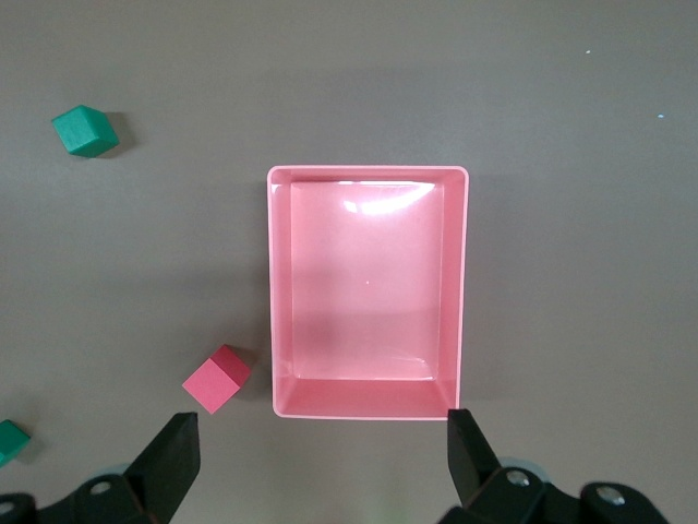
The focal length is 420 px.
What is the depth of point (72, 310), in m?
0.64
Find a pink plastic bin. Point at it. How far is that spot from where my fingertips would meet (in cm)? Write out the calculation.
Where the fingertips would meet: at (323, 417), depth ≈ 16.4 cm
Pink plastic bin: at (366, 239), depth ≈ 60.8 cm
Forward = object depth - fingertip depth = 60.8 - 16.4 = 44.4 cm
Right of the fingertips ≈ 3.3 cm
Down from the fingertips ≈ -9.4 cm
Total distance = √(forward² + right² + down²) = √(44.4² + 3.3² + (-9.4)²) = 45.5 cm
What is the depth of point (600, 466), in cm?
64.7
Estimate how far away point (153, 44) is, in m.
0.58
